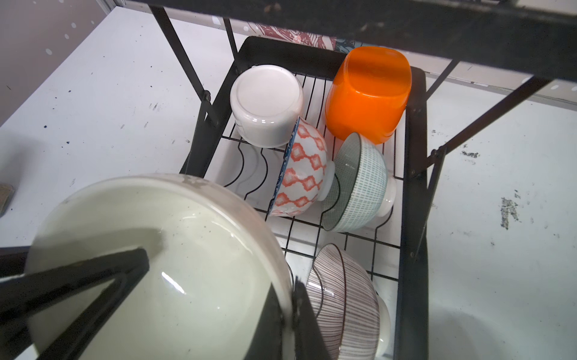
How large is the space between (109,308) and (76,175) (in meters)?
0.332

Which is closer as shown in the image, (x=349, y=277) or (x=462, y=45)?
(x=462, y=45)

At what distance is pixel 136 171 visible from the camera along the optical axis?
0.319 m

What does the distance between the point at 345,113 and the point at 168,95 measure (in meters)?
0.319

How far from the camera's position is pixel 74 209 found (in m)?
0.088

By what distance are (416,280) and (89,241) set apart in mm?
270

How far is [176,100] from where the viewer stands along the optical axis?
1.211 ft

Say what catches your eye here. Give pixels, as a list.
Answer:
- brown-striped bowl [343, 299]

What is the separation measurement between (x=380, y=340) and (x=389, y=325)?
2.2 cm

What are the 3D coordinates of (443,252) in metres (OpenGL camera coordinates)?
(0.210, -0.095, -0.272)

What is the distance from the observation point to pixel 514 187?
30.7 centimetres

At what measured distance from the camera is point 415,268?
21.9 cm

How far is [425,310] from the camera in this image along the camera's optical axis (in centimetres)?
19.0

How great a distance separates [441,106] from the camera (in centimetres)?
36.3

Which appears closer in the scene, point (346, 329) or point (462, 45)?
point (462, 45)

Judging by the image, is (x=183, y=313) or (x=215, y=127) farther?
(x=215, y=127)

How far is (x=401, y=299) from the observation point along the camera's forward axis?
0.756ft

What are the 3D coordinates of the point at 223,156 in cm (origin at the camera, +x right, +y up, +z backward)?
(-9.4, 2.9, -30.0)
